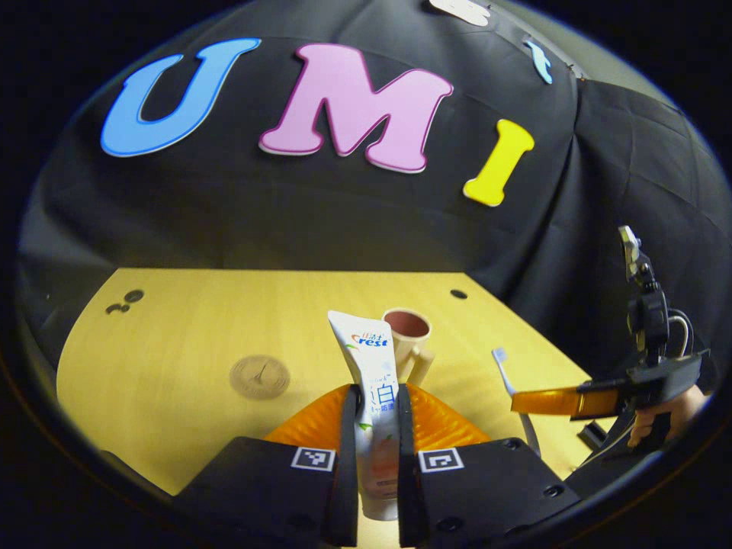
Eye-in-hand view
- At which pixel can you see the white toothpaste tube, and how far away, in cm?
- (372, 366), 12.7 centimetres
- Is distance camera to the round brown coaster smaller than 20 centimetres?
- No
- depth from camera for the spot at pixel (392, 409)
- 11.0 centimetres
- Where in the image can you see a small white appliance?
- No small white appliance in this image
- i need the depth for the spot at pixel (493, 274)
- 76.2 centimetres
